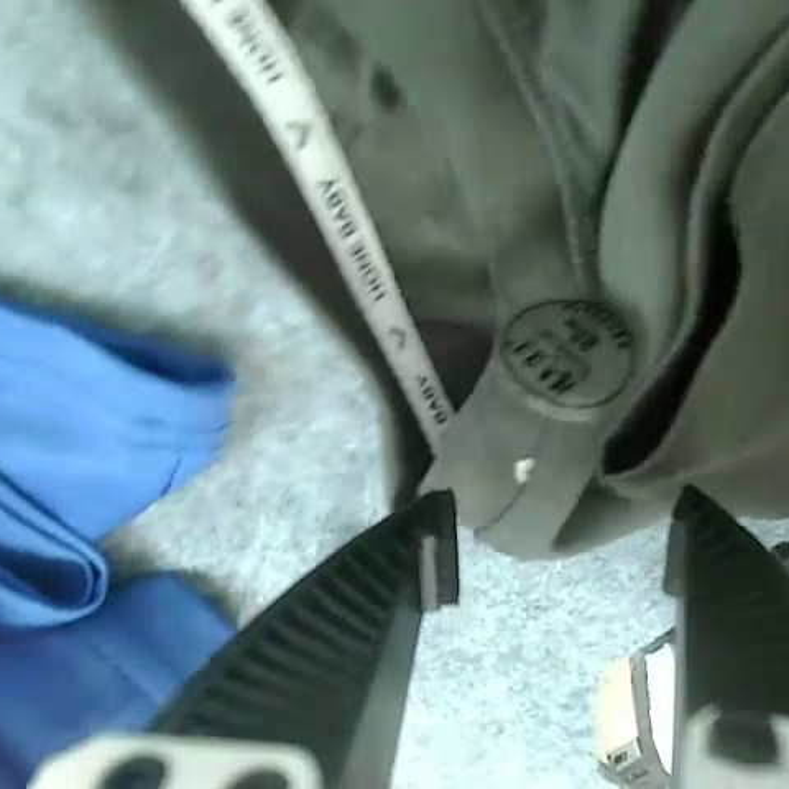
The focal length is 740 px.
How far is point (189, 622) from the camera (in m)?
0.19
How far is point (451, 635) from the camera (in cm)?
22.3
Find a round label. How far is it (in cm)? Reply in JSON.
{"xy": [567, 354], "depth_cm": 14.1}
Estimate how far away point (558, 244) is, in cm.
15.7
